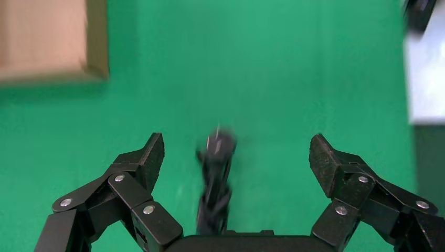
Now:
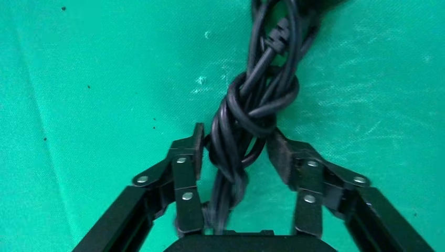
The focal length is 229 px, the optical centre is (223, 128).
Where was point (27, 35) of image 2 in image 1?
[83, 170]
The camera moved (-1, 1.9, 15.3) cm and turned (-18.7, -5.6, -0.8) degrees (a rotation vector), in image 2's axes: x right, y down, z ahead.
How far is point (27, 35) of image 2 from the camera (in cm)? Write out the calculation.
Match in image 1: (83, 170)
Lens distortion: small
With the camera's turn undone = (83, 170) rotated by (18.7, 5.6, 0.8) degrees = (113, 93)
Parallax in x = 113 - 27 = 86 px
Pixels from centre = 113 - 223 = -110 px
Depth = (focal length × move right - pixels from centre × move ahead) / parallax = (229 × (-1) - (-110) × 15.3) / 86 = (-229 - (-1683)) / 86 = 1454 / 86 = 16.9 cm
